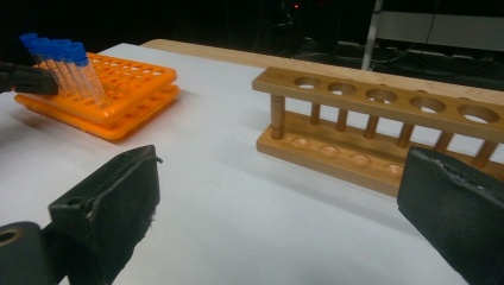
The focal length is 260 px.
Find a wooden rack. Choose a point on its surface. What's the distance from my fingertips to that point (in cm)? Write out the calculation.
Where the fingertips would meet: at (271, 161), depth ≈ 11.2 cm
Wooden rack: at (354, 153), depth ≈ 24.9 cm
Forward = object depth - fingertip depth = 24.9 - 11.2 = 13.7 cm
Right of the fingertips ≈ 9.1 cm
Down from the fingertips ≈ 0.2 cm
Straight-line distance = √(forward² + right² + down²) = √(13.7² + 9.1² + 0.2²) = 16.4 cm
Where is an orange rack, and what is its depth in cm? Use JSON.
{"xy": [140, 89], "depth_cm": 31.7}
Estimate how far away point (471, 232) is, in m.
0.063
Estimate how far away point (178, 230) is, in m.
0.218
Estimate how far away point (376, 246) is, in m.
0.194
